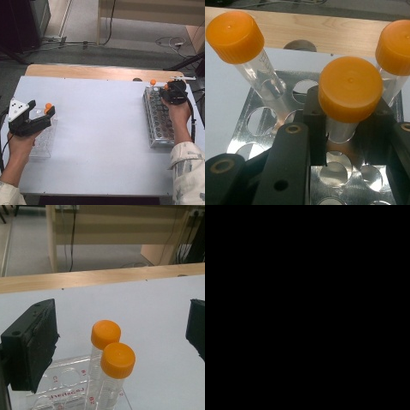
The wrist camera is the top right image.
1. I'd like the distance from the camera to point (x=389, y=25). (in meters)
0.072 m.
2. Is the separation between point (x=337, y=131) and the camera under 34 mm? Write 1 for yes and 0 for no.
0
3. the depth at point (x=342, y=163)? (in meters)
0.086 m.
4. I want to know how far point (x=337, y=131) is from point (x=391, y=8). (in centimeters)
159.5 cm.
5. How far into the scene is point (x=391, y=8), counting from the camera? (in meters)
1.351 m.
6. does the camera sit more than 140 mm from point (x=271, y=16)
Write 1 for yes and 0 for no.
1
